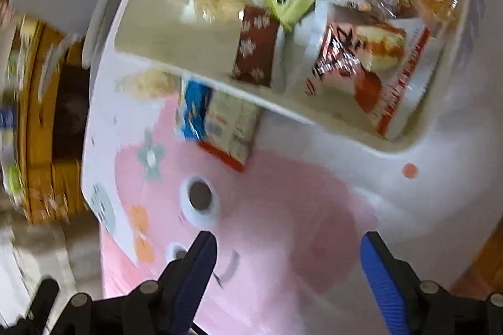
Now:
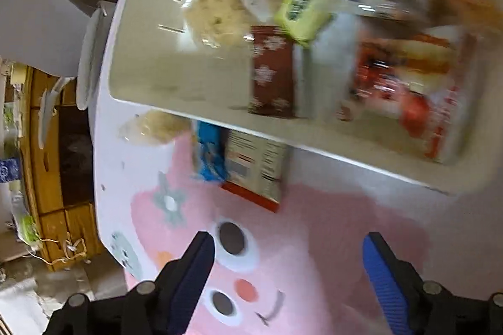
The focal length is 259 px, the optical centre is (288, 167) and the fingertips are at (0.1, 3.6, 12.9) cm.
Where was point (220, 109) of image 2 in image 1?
[207, 72]
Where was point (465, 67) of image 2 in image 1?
[417, 55]
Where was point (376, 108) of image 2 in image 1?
[335, 83]
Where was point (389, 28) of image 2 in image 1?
[354, 15]
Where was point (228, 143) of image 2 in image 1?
[210, 105]
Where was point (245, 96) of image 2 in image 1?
[230, 64]
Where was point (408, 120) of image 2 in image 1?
[360, 95]
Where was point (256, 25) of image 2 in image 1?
[250, 5]
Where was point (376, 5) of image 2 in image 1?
out of view
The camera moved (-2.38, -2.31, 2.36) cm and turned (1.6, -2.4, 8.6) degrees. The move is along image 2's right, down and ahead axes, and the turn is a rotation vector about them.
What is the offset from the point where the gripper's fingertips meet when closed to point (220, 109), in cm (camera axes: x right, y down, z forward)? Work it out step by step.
Match in image 1: (207, 72)
Lens distortion: too large to triangulate
Depth ≈ 20.3 cm
Right of the camera ≈ -5.6 cm
Down from the camera ≈ -4.8 cm
Offset = (right, down, depth) - fingertips = (-5.6, -4.8, 20.3) - (0.1, 3.6, 12.9) = (-5.7, -8.4, 7.4) cm
Between the fingers? no
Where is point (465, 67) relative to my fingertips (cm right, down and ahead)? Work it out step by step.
Match in image 1: (417, 55)
Lens distortion: too large to triangulate
Depth ≈ 11.6 cm
Right of the camera ≈ 10.2 cm
Down from the camera ≈ -5.8 cm
Offset = (right, down, depth) - fingertips = (10.2, -5.8, 11.6) - (0.1, 3.6, 12.9) = (10.1, -9.4, -1.3) cm
Between the fingers? no
